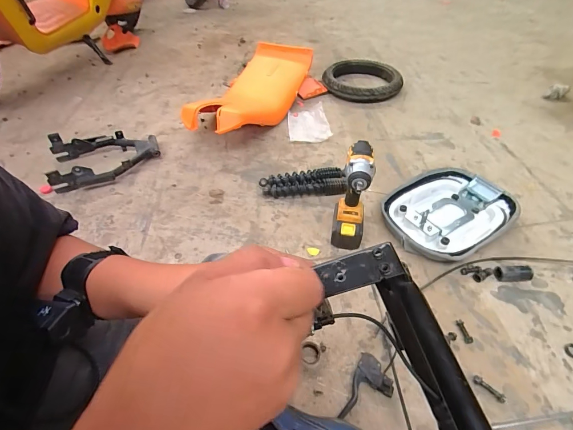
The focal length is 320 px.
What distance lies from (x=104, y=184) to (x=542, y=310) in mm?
1234

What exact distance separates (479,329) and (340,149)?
71.6 cm

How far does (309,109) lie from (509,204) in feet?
2.684

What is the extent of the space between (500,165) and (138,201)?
119.8 centimetres

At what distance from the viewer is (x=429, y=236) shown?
0.851m

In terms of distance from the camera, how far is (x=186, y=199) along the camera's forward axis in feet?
3.218

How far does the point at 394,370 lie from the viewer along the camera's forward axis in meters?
0.623

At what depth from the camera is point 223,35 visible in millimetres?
2041

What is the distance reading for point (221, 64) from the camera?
172.6 centimetres

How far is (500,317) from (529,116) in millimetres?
1083

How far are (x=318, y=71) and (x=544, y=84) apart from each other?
1.081 metres

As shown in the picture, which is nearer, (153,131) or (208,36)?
(153,131)

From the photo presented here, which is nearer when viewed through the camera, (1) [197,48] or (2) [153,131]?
(2) [153,131]

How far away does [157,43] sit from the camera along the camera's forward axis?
187.0 centimetres

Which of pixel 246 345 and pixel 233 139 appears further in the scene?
pixel 233 139

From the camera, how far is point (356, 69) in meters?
1.609

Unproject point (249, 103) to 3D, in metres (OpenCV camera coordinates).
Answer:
(-0.170, -0.504, 1.429)

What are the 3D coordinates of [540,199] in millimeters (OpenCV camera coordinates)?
(778, -48, 992)

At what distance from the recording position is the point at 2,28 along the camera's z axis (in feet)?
4.225

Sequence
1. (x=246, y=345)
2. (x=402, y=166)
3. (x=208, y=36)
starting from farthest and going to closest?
(x=208, y=36) → (x=402, y=166) → (x=246, y=345)

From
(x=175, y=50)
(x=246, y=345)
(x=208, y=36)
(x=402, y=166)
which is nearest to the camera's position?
(x=246, y=345)

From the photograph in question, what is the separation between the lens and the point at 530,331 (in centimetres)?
69.7

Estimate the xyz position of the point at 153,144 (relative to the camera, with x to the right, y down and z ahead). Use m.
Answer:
(-0.469, -0.250, 1.115)
